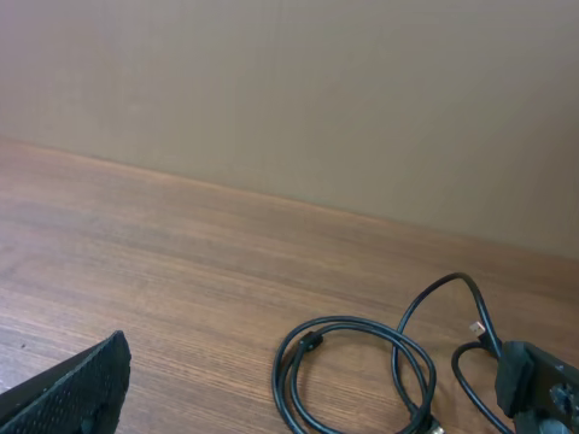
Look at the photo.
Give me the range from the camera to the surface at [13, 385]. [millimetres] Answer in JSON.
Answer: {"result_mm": 297}
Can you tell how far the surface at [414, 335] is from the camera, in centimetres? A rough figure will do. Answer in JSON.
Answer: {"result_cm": 38}
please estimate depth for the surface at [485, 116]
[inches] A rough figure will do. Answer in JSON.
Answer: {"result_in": 21}
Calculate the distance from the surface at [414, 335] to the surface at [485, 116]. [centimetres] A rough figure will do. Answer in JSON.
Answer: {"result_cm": 33}
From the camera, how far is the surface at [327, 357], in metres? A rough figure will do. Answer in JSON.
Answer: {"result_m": 0.35}
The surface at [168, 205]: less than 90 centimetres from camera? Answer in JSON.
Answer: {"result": true}
